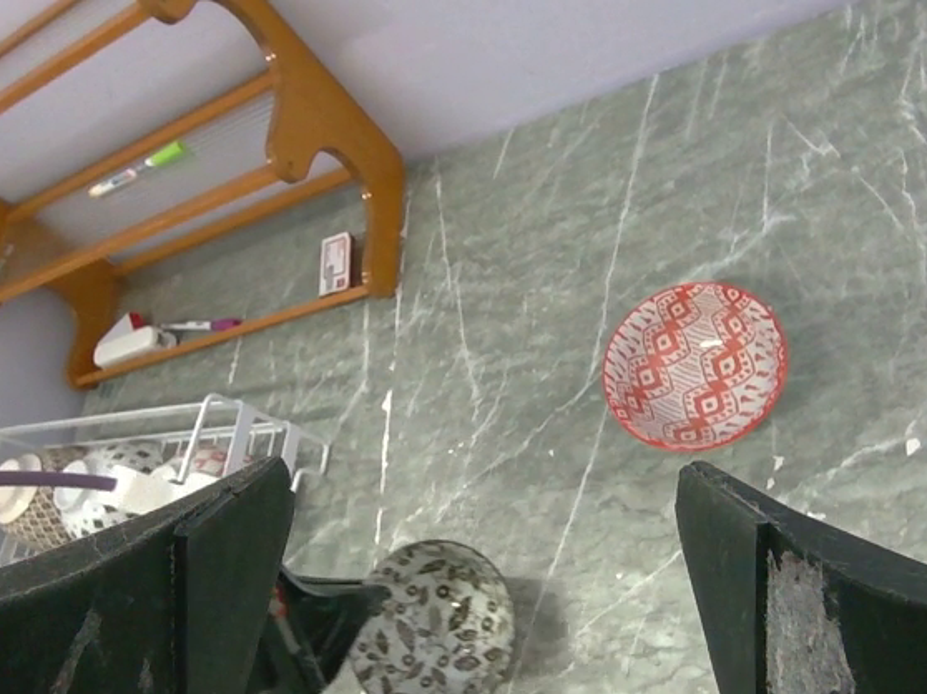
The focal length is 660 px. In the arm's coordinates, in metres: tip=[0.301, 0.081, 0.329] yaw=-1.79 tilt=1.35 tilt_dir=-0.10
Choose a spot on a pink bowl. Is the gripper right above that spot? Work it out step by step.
Pink bowl: at (696, 357)
Going straight down, the gripper lands at: (741, 614)
Error right in the picture ≈ -0.004 m
Error up in the picture ≈ 0.175 m
Picture right, in the arm's axes = (cos(yaw), sin(yaw)) = (cos(-1.79), sin(-1.79)) = (-0.217, -0.976)
Picture up, in the arm's axes = (-sin(yaw), cos(yaw)) = (0.976, -0.217)
Move = error right * picture right + error up * picture up = -0.004 * (-0.217, -0.976) + 0.175 * (0.976, -0.217) = (0.172, -0.034) m
Target = tip + move = (0.301, 0.081) + (0.172, -0.034) = (0.473, 0.047) m
Length of the move = sqrt(0.172^2 + (-0.034)^2) = 0.175 m
Lined up (within 0.02 m)? 0.175 >= 0.02, so no
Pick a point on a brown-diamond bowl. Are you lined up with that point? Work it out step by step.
Brown-diamond bowl: at (431, 656)
Going straight down, the gripper lands at: (741, 614)
Error right in the picture ≈ -0.209 m
Error up in the picture ≈ -0.022 m
Picture right, in the arm's axes = (cos(yaw), sin(yaw)) = (cos(-1.79), sin(-1.79)) = (-0.217, -0.976)
Picture up, in the arm's axes = (-sin(yaw), cos(yaw)) = (0.976, -0.217)
Move = error right * picture right + error up * picture up = -0.209 * (-0.217, -0.976) + (-0.022) * (0.976, -0.217) = (0.024, 0.209) m
Target = tip + move = (0.301, 0.081) + (0.024, 0.209) = (0.325, 0.290) m
Length of the move = sqrt(0.024^2 + 0.209^2) = 0.210 m
Lined up (within 0.02 m)? 0.210 >= 0.02, so no
